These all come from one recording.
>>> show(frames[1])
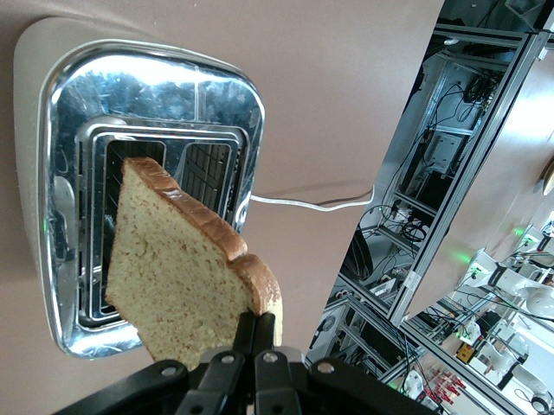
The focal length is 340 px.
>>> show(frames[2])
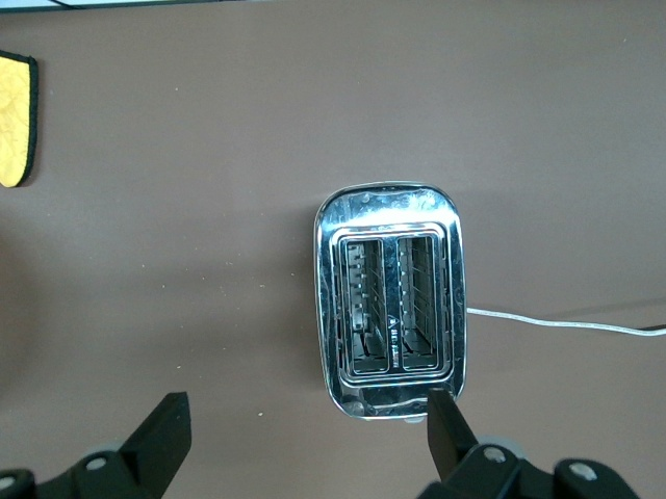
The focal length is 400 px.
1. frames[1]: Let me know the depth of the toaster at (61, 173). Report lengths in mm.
190 millimeters.
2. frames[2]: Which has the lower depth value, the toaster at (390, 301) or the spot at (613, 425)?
The toaster at (390, 301).
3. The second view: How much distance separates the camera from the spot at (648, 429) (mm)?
618 millimeters.
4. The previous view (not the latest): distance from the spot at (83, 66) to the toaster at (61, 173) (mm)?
61 millimeters.
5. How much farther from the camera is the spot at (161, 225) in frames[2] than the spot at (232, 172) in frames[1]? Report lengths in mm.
310 millimeters.
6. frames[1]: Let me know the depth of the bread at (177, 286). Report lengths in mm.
184 millimeters.
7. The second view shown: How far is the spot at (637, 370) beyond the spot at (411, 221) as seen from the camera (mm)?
206 millimeters.
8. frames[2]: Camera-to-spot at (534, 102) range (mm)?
579 millimeters.
